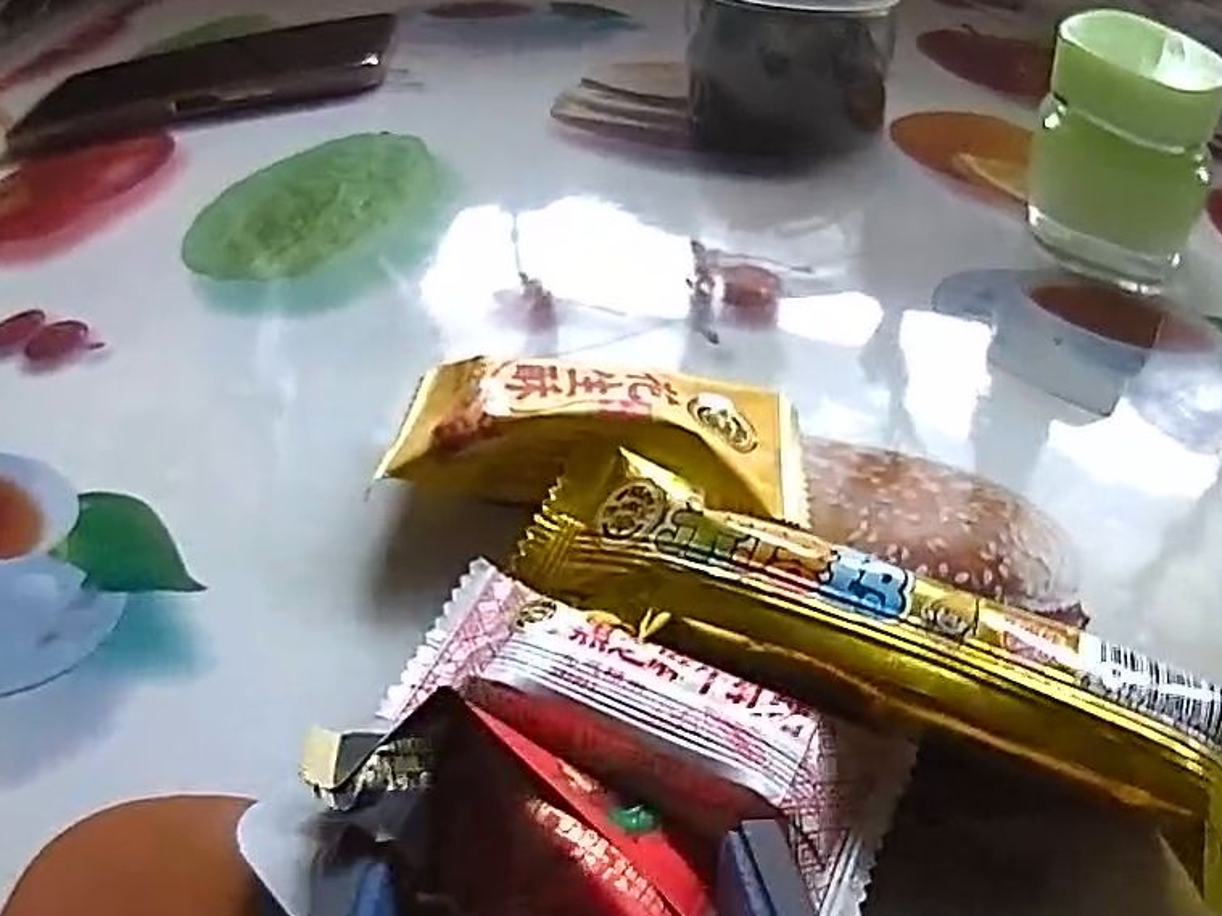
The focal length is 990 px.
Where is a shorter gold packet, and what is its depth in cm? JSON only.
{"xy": [590, 430], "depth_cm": 17.2}
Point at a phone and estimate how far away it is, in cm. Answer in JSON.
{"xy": [219, 71], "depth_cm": 33.5}
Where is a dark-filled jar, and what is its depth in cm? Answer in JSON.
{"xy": [786, 42], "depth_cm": 25.7}
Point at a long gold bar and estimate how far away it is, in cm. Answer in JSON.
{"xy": [908, 627], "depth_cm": 13.4}
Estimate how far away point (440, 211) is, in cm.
26.0
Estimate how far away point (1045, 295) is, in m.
0.225
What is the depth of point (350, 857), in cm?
10.9
